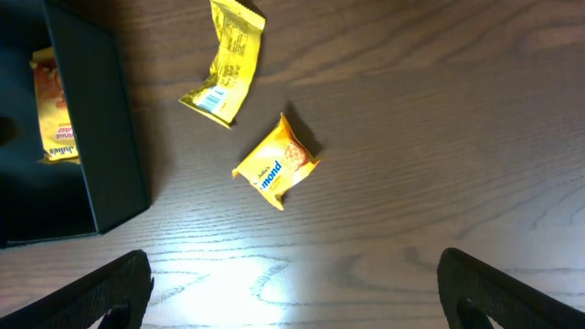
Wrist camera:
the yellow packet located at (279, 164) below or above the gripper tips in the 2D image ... above
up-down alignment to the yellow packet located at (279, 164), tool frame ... down 4 centimeters
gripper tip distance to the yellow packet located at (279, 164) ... 18 centimeters
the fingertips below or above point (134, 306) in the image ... above
